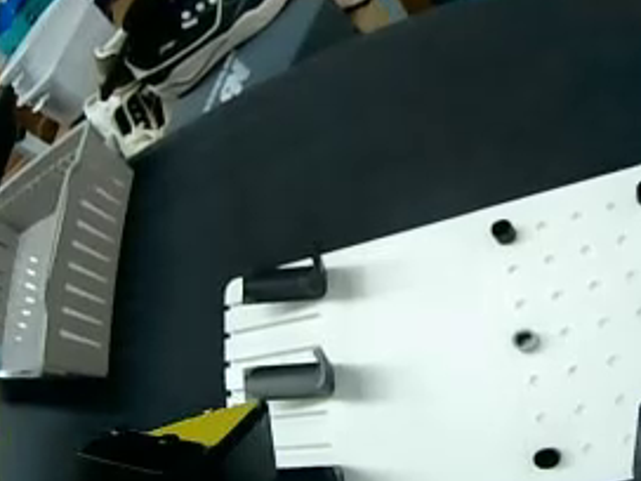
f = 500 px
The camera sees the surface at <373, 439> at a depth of 259 millimetres.
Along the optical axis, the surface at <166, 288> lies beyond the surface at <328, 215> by 73 millimetres.
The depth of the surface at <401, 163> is 319 millimetres.
